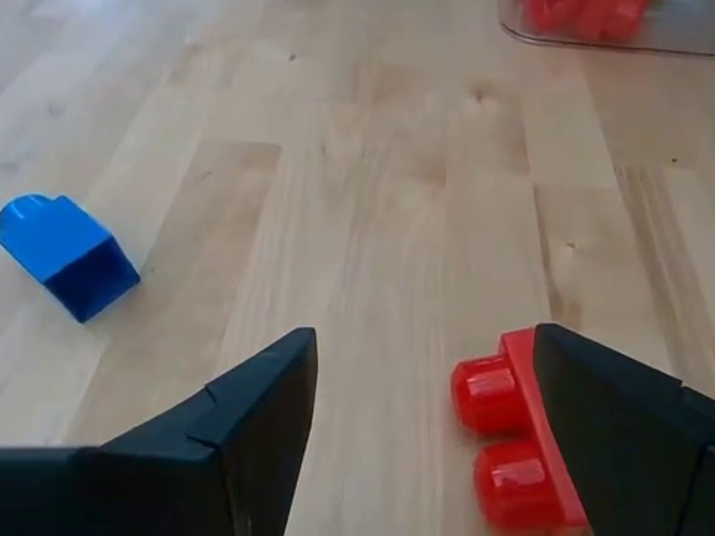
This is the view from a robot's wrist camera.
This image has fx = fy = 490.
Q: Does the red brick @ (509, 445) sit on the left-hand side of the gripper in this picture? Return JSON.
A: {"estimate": false}
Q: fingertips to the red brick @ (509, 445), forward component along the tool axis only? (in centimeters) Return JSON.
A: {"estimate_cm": 3.2}
